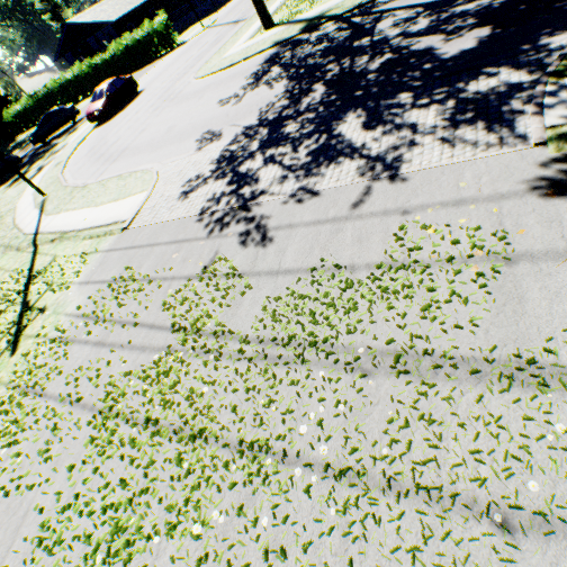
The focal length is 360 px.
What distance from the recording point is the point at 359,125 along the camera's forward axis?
782 centimetres

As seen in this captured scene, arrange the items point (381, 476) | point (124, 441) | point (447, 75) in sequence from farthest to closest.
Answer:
1. point (447, 75)
2. point (124, 441)
3. point (381, 476)

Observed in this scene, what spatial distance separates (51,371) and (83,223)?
21.6 feet

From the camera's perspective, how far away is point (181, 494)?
4.35m

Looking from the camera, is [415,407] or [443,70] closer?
[415,407]

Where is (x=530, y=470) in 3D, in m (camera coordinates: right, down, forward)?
(2.00, 1.51, 2.80)

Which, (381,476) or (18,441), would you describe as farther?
(18,441)

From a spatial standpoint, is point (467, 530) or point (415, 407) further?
point (415, 407)

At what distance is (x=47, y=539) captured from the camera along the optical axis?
16.2ft

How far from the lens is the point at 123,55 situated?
3967 cm

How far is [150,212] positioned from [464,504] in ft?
33.0

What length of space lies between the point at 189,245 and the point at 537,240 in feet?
21.5

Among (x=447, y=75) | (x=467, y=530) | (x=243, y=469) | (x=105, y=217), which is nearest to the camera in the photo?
(x=467, y=530)

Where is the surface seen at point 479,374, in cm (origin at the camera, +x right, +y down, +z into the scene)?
(198, 90, 348)

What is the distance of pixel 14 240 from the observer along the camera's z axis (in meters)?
15.4

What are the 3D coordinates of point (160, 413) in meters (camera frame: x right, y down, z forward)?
(-1.71, 1.83, 5.30)

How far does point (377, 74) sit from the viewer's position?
9257 mm

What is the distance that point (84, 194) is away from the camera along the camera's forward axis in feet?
49.2

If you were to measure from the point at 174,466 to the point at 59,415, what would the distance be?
2956 millimetres

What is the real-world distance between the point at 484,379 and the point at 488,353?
289 mm

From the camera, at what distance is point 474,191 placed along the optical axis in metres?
5.03

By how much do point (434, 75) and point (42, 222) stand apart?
50.0ft

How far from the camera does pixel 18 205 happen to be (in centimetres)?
1991
